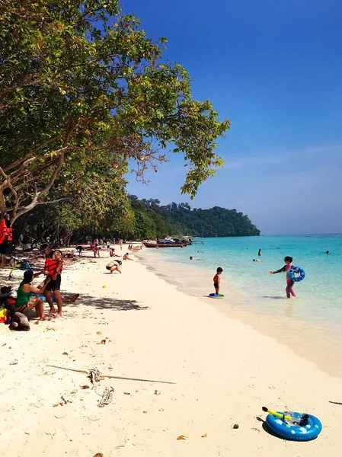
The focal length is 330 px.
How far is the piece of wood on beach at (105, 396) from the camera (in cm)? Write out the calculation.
Opposite edges: (111, 387), (101, 407)
Real size ≈ 27.4 cm
Size in pixels = sqrt((111 - 101)^2 + (407 - 387)^2) = 22 px
Distance = focal length * real size / size in pixels = 330 * 27.4 / 22 = 411.0 cm
